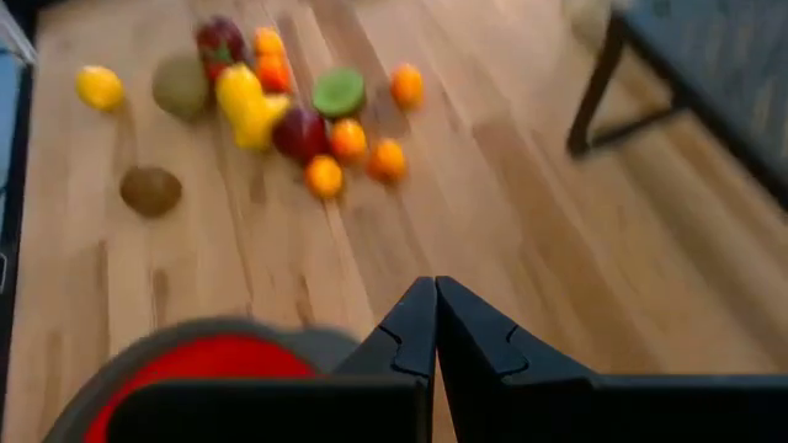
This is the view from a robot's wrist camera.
Which way to the red apple seen at <299, 137> from the tool tip, left or right?
Left.
How far does the hand need to go straight ahead to be even with the red apple seen at <299, 137> (mm)?
243 mm.
